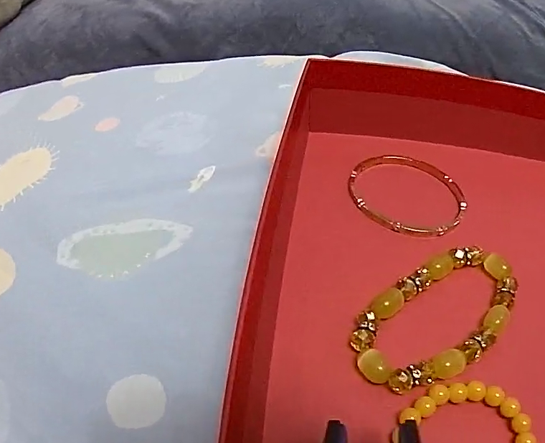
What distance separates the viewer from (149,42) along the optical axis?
2.380ft

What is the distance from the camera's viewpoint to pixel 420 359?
0.152m

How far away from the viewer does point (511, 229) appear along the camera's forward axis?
0.654ft

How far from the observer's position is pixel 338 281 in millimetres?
181

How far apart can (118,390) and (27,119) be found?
276mm

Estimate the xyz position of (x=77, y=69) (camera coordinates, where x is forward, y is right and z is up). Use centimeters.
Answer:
(74.8, -37.8, 29.9)

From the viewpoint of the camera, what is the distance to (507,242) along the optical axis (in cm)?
19.3

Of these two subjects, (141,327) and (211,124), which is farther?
(211,124)

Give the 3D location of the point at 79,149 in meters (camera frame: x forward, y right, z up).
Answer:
(0.278, -0.132, 0.053)

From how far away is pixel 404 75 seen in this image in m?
0.226

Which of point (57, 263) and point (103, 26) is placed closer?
point (57, 263)

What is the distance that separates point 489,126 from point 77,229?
0.776 feet

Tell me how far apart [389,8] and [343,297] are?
65.6 centimetres

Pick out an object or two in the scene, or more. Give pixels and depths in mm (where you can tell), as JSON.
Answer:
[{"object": "red tray", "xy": [258, 254], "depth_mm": 133}, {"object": "yellow stone bracelet", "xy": [382, 304]}, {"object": "spotted blue sheet", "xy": [13, 319], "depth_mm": 183}, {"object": "thin pink-gold bangle", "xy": [405, 165]}]

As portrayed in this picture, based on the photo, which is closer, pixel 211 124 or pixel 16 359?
pixel 16 359

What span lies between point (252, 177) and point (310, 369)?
0.115 meters

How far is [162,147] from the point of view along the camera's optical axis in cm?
26.6

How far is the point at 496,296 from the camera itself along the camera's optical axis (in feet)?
0.544
